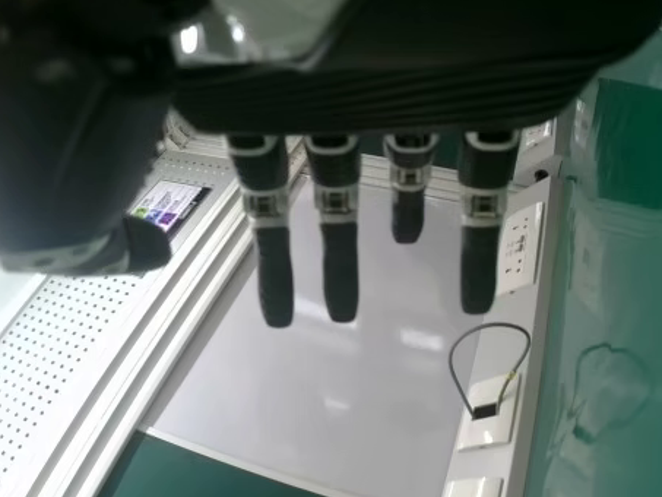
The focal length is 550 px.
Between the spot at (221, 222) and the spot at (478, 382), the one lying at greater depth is the spot at (221, 222).
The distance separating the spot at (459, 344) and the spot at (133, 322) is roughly 538 millimetres.
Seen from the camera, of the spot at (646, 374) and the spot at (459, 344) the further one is the spot at (459, 344).
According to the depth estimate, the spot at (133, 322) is 884 millimetres from the camera.
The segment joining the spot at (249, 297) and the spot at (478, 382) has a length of 409 millimetres.
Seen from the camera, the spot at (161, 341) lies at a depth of 858 millimetres.
